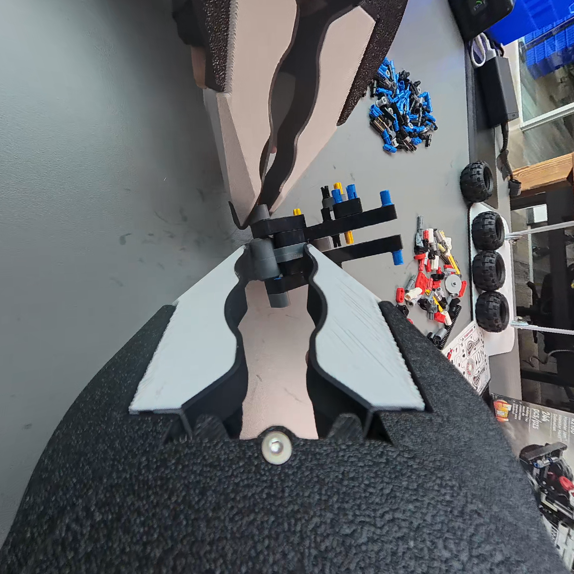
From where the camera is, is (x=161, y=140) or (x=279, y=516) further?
(x=161, y=140)

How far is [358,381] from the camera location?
70 millimetres

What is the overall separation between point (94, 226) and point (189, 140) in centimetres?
7.4

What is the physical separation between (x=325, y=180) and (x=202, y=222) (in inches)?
4.56

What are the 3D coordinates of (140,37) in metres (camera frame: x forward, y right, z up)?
(0.138, -0.081, 0.137)

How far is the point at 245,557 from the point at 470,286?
436mm

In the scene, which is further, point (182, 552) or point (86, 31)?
point (86, 31)

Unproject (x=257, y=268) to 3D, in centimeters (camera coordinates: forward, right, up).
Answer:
(14.5, -1.7, 1.0)

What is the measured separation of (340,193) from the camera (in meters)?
0.149

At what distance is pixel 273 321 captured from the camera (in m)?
0.186

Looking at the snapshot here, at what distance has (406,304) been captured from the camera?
11.28 inches

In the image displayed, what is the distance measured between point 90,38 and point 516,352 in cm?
65.7

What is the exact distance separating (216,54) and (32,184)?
0.319 ft

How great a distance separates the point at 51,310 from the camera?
0.380 ft

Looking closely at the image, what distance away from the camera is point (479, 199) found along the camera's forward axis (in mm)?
375

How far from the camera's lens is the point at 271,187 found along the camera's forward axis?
13.8 centimetres

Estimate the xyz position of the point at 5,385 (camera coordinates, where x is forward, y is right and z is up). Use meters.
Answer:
(0.107, -0.115, -0.040)

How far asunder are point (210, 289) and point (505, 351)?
52.0cm

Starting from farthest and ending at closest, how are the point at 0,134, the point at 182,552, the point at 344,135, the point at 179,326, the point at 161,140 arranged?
the point at 344,135
the point at 161,140
the point at 0,134
the point at 179,326
the point at 182,552

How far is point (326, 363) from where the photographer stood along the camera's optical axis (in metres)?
0.074

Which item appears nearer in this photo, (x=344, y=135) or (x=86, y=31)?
(x=86, y=31)

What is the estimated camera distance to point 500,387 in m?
0.434

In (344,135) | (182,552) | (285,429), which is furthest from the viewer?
(344,135)
